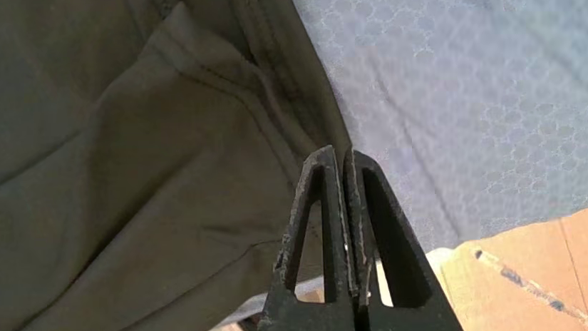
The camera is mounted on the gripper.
### Which is closer to the camera if you compare the spot at pixel column 556, row 245 and the spot at pixel column 561, row 31? Format: JSON
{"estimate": "spot at pixel column 561, row 31"}

### What distance separates the spot at pixel column 181, row 65 from the spot at pixel column 561, row 31 in centimeters? Format: JSON
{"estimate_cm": 14.5}

### How far away does the spot at pixel column 178, row 252 sit from the point where this was shot in centimeters? Format: JSON
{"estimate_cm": 20.3}

### So how far away from us is the spot at pixel column 15, row 123 in this picture in centimeters? Format: JSON
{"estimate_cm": 19.4}

### From the camera's viewpoint, is the spot at pixel column 333, row 79 closer in than the spot at pixel column 181, row 65? Format: JSON
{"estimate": false}

